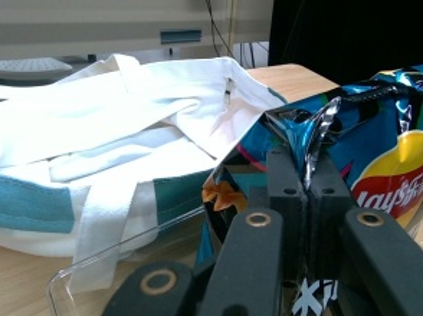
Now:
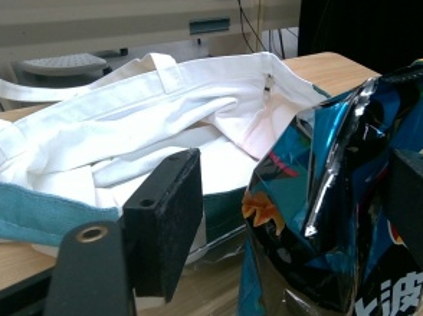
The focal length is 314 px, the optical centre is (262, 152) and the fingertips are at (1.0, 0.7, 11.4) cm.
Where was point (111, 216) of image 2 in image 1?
[62, 195]
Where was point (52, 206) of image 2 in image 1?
[2, 186]
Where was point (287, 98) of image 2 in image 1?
[246, 101]
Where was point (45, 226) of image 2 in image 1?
out of view
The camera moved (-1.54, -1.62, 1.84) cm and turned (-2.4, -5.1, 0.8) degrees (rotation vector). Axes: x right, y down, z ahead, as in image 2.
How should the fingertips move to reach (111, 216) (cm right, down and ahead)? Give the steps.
Match in image 1: (62, 195)
Lens distortion: small
Corrected for the turn = (62, 195) rotated by (2.4, 5.1, -0.8) degrees = (101, 182)
Shift in y = 182 - 216 = -34 px
Pixels from centre = 182 - 152 = 30 px
Depth = (focal length * move down - pixels from centre * move ahead) / shift = (314 * (-1.62) - 30 * 1.84) / (-34) = (-508.68 - 55.2) / (-34) = -563.88 / (-34) = 16.6 cm
Right of the camera = (x - centre x) * depth / focal length = (111 - 262) * 16.6 / 314 = -8.0 cm
Down from the camera = (y - centre y) * depth / focal length = (216 - 152) * 16.6 / 314 = 3.4 cm
Offset = (right, down, depth) - fingertips = (-8.0, 3.4, 16.6) - (1.0, 0.7, 11.4) = (-9.0, 2.7, 5.2) cm
Between the fingers? no
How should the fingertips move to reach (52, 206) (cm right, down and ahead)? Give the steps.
Match in image 1: (2, 186)
Lens distortion: small
Corrected for the turn = (2, 186) rotated by (2.4, 5.1, -0.8) degrees = (47, 174)
Shift in y = 174 - 206 = -32 px
Pixels from centre = 174 - 152 = 22 px
Depth = (focal length * move down - pixels from centre * move ahead) / shift = (314 * (-1.62) - 22 * 1.84) / (-32) = (-508.68 - 40.48) / (-32) = -549.16 / (-32) = 17.2 cm
Right of the camera = (x - centre x) * depth / focal length = (52 - 262) * 17.2 / 314 = -11.5 cm
Down from the camera = (y - centre y) * depth / focal length = (206 - 152) * 17.2 / 314 = 3.0 cm
Offset = (right, down, depth) - fingertips = (-11.5, 3.0, 17.2) - (1.0, 0.7, 11.4) = (-12.5, 2.3, 5.8) cm
Between the fingers? no
